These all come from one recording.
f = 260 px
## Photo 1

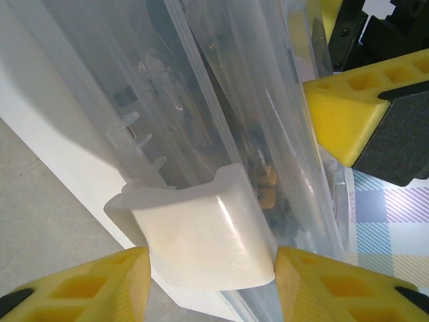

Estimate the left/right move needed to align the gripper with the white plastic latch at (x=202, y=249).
Just about 0.004 m to the left.
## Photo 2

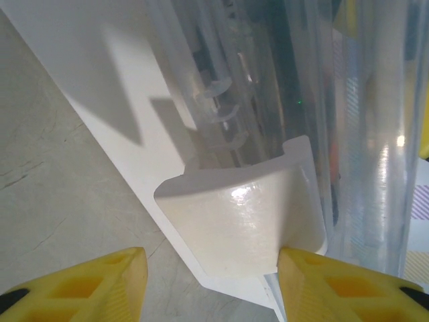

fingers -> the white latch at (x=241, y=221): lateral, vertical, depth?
It needs 0.009 m to the right, 0.019 m up and 0.001 m back.
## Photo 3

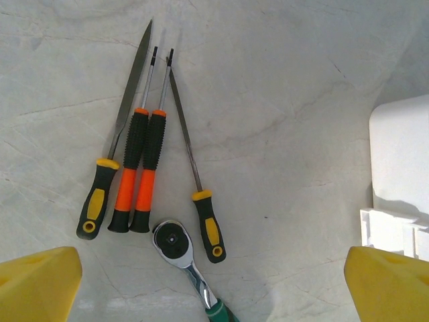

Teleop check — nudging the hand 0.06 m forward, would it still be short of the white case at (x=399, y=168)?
yes
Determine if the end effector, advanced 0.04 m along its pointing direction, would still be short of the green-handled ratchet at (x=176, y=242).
yes
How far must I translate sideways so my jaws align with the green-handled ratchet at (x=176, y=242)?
Maybe 0.027 m to the left.
